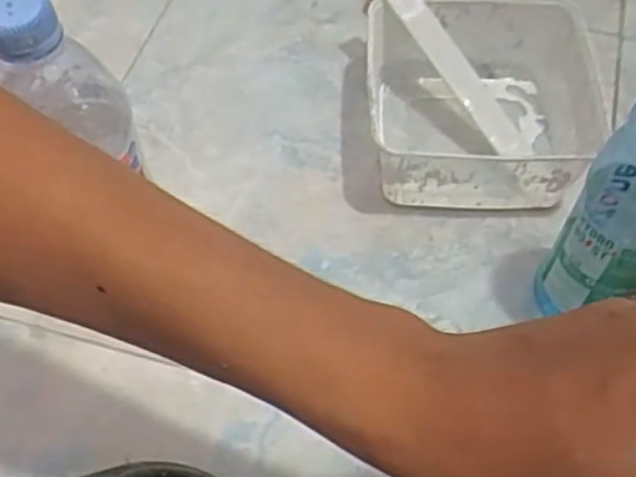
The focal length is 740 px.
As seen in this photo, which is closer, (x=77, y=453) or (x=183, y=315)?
(x=183, y=315)

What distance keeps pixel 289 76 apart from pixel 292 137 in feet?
0.240

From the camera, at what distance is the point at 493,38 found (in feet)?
2.017

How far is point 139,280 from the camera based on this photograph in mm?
225

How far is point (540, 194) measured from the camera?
1.789ft

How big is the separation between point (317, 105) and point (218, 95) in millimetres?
83

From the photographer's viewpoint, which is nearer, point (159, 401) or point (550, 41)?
point (159, 401)

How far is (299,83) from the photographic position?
0.638 m

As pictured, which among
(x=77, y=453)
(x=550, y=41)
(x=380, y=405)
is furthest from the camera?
(x=550, y=41)

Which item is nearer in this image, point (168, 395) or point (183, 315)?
point (183, 315)

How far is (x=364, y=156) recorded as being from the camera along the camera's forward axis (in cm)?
57.8

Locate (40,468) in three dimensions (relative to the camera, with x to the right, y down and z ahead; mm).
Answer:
(-167, 139, 442)

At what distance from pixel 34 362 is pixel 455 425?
351mm

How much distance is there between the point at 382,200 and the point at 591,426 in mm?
370

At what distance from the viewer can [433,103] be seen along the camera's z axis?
631mm

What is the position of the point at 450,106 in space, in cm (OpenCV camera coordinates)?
(11.2, -11.1, 63.0)

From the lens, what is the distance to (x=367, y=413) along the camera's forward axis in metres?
0.222

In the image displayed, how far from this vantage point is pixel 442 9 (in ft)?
1.937

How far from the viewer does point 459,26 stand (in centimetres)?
60.6

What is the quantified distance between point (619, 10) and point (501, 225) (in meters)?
0.301

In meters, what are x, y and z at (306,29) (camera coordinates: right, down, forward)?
(-0.011, -0.191, 0.683)

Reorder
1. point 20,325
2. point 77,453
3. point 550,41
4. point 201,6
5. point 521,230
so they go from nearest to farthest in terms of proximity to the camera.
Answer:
point 77,453 < point 20,325 < point 521,230 < point 550,41 < point 201,6

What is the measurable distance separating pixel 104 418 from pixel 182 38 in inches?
14.12
